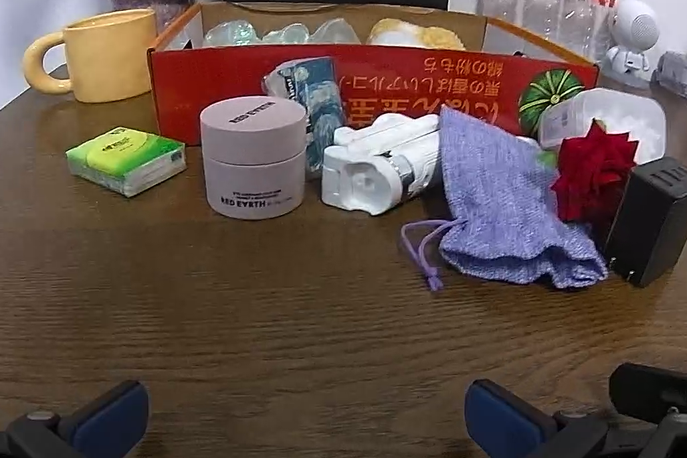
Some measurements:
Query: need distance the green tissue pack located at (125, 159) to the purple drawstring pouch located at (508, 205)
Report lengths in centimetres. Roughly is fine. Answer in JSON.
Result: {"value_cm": 21}
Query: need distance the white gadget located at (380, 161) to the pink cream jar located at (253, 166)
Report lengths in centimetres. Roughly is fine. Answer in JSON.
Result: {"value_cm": 6}
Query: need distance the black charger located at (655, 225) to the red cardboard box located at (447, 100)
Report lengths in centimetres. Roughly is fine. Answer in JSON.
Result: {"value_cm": 17}
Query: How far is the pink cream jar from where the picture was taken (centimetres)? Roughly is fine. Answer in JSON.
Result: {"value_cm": 24}
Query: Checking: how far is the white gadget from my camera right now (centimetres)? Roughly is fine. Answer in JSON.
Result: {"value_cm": 25}
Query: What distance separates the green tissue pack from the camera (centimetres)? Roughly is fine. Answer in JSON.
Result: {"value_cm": 27}
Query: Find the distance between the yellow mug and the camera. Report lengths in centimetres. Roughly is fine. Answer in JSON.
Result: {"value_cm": 39}
